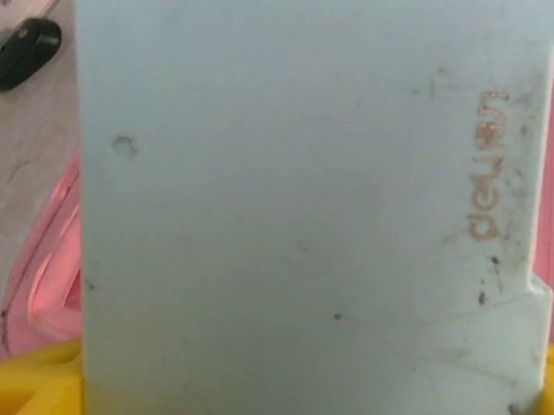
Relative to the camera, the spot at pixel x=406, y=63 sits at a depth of 0.061 m.
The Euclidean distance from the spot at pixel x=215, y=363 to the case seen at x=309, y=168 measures 0.028 m.
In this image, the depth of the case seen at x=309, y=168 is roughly 0.065 m.
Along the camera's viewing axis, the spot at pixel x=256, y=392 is 0.070 m out.
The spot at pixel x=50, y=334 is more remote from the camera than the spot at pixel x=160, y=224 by 0.244 m.
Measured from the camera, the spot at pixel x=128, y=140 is 0.066 m away.
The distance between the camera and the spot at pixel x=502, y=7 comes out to 0.059 m.
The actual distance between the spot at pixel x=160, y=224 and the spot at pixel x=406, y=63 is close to 0.036 m.
